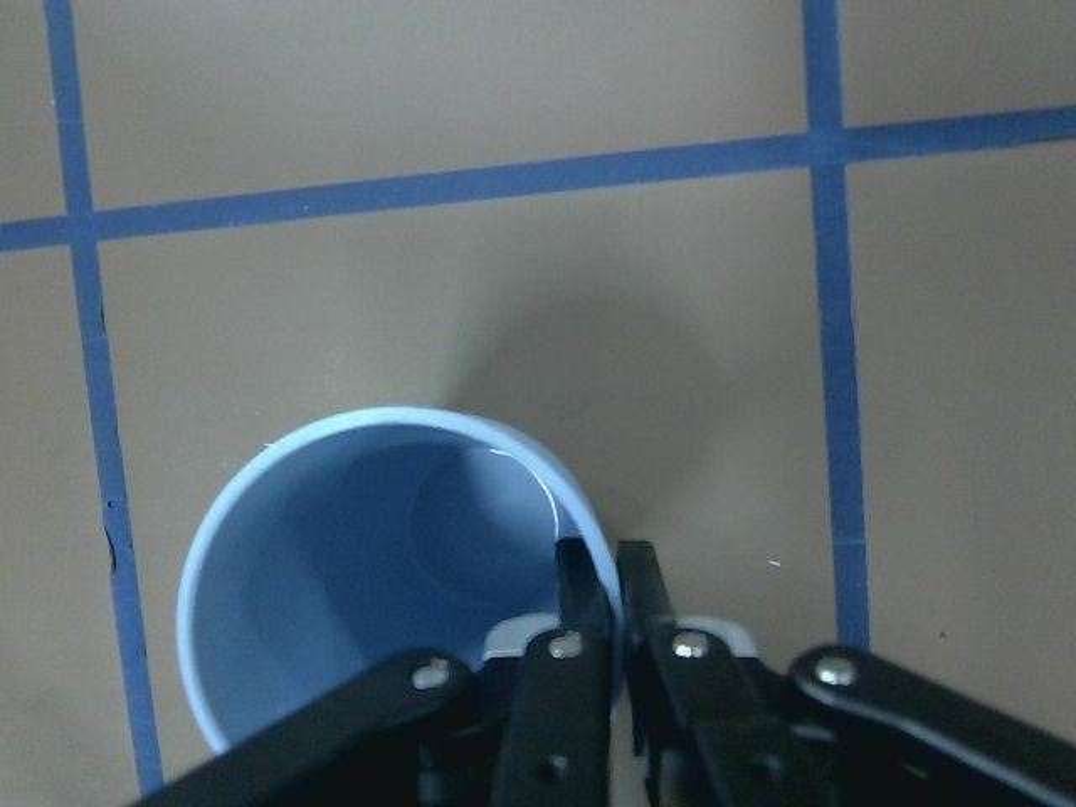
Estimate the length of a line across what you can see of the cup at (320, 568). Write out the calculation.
True size ≈ 8.4 cm
Edge pixels: (177, 616), (577, 485)
Size in the image = √((577 - 177)² + (616 - 485)²) = 421 px
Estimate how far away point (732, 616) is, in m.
0.241
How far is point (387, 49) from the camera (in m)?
0.237
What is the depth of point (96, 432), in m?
0.264
